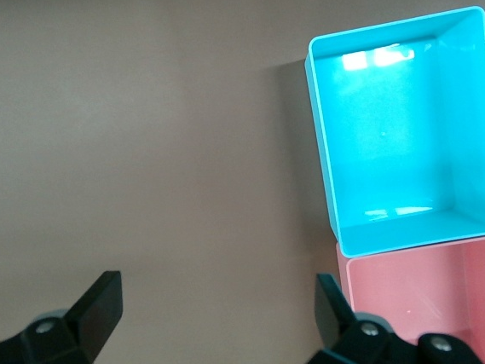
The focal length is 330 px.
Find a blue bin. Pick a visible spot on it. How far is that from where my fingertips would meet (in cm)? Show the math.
Where the fingertips would meet: at (221, 280), depth: about 16.4 cm
Blue bin: at (401, 90), depth: about 56.3 cm
Forward = object depth - fingertip depth = 56.3 - 16.4 = 39.9 cm
Right of the fingertips: about 28.1 cm
Down from the fingertips: about -18.0 cm
Distance = sqrt(forward^2 + right^2 + down^2) = sqrt(39.9^2 + 28.1^2 + (-18.0)^2) = 52.0 cm
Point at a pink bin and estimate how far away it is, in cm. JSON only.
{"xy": [452, 287], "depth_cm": 59.6}
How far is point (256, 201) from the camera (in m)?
0.59
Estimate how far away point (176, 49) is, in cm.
56.3
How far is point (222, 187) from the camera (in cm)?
58.7
